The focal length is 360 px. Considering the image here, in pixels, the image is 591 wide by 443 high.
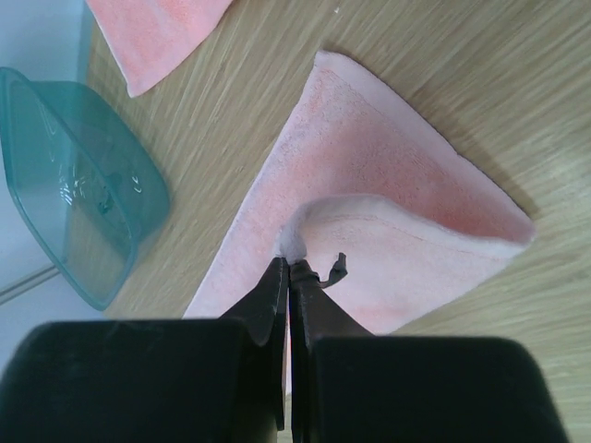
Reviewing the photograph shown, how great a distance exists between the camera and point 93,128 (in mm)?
372

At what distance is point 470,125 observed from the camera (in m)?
0.20

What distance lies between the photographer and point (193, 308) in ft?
1.79

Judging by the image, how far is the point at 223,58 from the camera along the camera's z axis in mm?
286

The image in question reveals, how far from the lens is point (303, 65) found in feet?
0.81

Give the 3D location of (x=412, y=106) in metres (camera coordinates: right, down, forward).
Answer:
(0.070, -0.069, 0.217)

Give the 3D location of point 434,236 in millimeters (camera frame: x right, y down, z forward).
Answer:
(92, 10, 242)

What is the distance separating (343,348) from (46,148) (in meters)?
0.58

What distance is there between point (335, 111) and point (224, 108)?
110 millimetres

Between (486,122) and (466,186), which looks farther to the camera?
(466,186)

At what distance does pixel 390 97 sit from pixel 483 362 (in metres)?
0.21

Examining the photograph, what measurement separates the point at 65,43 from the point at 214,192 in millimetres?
240

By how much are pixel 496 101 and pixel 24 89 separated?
1.479 ft

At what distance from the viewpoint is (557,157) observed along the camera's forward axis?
0.609 ft

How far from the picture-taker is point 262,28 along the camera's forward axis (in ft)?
0.83

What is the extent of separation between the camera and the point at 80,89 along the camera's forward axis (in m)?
0.39

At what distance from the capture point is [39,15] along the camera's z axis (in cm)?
35.4

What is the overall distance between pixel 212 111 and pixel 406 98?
0.18m

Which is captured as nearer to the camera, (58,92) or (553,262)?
(553,262)

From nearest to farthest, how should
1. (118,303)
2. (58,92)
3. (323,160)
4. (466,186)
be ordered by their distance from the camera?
1. (466,186)
2. (323,160)
3. (58,92)
4. (118,303)

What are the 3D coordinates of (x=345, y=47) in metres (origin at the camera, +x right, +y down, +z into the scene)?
(0.030, -0.108, 0.225)

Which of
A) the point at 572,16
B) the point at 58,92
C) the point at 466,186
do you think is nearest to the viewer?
the point at 572,16

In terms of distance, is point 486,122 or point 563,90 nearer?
point 563,90
